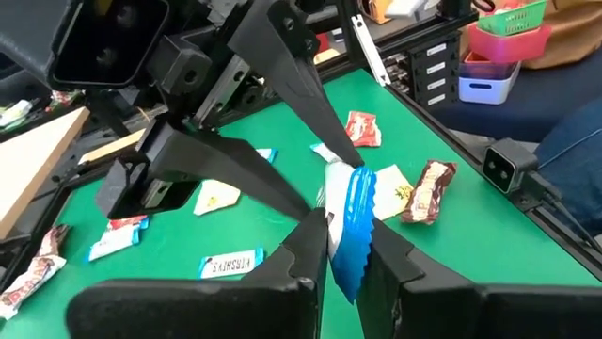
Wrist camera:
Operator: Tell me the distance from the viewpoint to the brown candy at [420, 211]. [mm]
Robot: ~338 millimetres.
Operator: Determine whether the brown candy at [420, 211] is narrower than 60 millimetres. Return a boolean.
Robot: True
